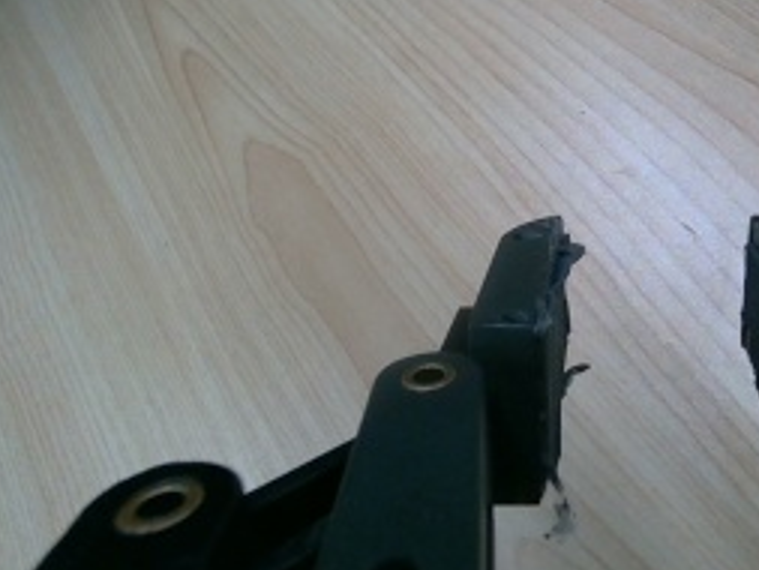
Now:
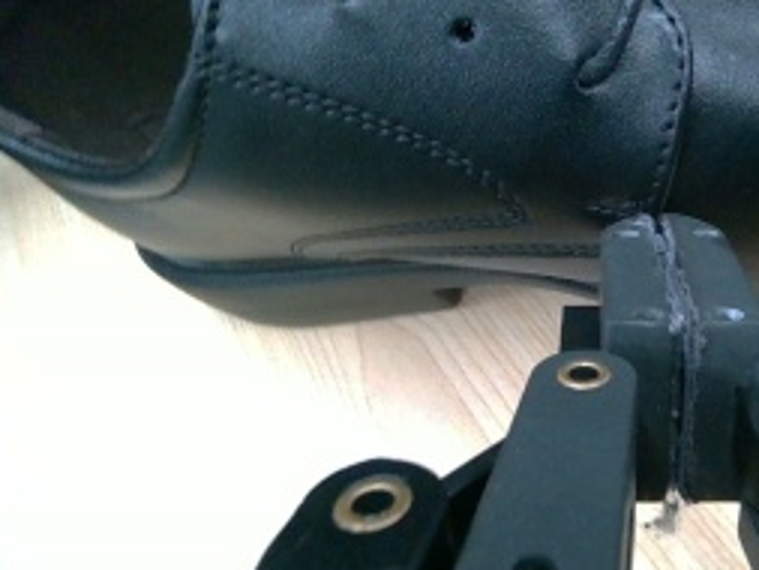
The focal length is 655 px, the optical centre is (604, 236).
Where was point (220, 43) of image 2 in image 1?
out of view
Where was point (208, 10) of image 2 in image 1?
out of view
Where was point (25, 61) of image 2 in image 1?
out of view
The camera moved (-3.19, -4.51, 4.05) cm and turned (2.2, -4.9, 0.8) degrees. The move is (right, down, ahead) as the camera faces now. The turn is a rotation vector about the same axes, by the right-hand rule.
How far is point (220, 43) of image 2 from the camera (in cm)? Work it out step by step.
In image 1: out of view, so can't triangulate
Depth by eye: about 8.8 cm
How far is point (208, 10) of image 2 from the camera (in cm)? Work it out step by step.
In image 1: out of view, so can't triangulate
Depth by eye: about 8.8 cm
